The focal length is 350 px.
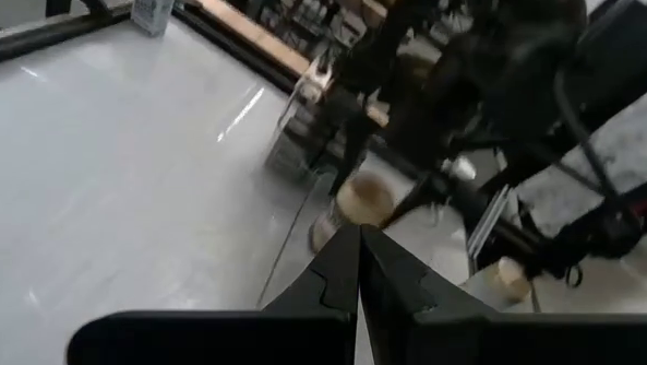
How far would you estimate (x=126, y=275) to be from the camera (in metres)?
0.338

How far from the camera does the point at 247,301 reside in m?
0.383

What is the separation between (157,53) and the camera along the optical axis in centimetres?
56.4

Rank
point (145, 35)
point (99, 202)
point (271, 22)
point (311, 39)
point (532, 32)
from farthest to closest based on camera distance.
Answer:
point (311, 39), point (271, 22), point (145, 35), point (99, 202), point (532, 32)

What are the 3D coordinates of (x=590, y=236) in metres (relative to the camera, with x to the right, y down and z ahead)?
(0.563, 0.114, 0.729)

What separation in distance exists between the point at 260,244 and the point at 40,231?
21.6 centimetres

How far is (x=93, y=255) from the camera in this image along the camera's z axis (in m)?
0.334

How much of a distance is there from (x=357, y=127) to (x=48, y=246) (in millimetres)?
307

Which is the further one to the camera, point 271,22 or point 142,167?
point 271,22

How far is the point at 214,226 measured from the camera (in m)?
0.420

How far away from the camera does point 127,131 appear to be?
0.441 m

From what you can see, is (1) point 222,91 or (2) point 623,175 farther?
(2) point 623,175

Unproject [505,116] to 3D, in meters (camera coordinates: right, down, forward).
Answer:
(0.134, -0.049, 0.257)

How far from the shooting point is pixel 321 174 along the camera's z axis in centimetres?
50.5

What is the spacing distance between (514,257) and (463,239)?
188 millimetres

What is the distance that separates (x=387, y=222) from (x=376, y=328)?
0.289 metres

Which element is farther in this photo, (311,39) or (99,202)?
(311,39)

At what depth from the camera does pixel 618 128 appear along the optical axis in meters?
2.577

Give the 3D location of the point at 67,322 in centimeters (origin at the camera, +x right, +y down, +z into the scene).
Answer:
(-21.2, 11.6, 29.2)

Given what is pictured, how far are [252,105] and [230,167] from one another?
0.161m

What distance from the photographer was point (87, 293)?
313mm

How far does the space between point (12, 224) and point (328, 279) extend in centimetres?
37.3

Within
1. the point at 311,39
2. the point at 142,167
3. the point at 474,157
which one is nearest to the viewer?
the point at 142,167
